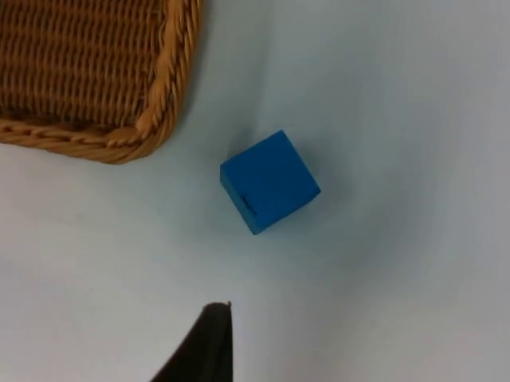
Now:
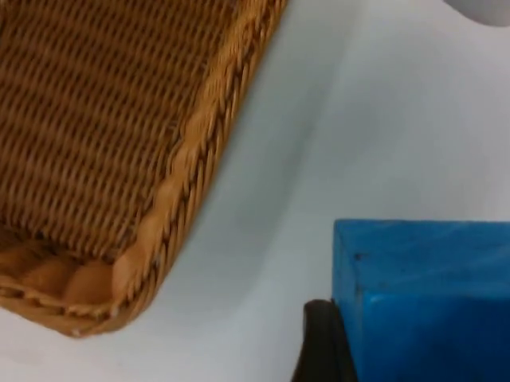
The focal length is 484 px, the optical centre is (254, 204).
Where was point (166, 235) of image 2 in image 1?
[173, 75]
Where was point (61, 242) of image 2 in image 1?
[87, 119]
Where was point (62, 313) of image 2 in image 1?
[104, 146]
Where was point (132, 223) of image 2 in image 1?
[142, 94]
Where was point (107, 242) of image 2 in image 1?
[125, 112]
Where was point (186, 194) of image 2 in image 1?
[181, 40]
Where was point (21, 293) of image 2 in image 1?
[68, 137]
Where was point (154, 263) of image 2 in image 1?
[168, 97]
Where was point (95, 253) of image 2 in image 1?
[117, 123]
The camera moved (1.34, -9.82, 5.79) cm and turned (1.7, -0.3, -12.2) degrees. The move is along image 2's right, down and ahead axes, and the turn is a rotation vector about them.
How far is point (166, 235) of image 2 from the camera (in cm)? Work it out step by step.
Same point in image 1: (173, 75)
Lens distortion: small
Without the rotation = (173, 75) rotated by (-1.7, 0.3, 12.2) degrees = (204, 76)
Parallax in y = 76 - 235 = -159 px
Pixels from centre = 76 - 204 = -128 px
Depth = (focal length * move down - pixels from centre * move ahead) / parallax = (484 * (-9.82) - (-128) * 5.79) / (-159) = (-4752.88 - (-741.12)) / (-159) = -4011.76 / (-159) = 25.2 cm
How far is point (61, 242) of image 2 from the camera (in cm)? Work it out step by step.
Same point in image 1: (87, 119)
Lens distortion: small
Without the rotation = (87, 119) rotated by (-1.7, 0.3, 12.2) degrees = (111, 101)
Parallax in y = 101 - 242 = -141 px
Pixels from centre = 101 - 204 = -103 px
Depth = (focal length * move down - pixels from centre * move ahead) / parallax = (484 * (-9.82) - (-103) * 5.79) / (-141) = (-4752.88 - (-596.37)) / (-141) = -4156.51 / (-141) = 29.5 cm
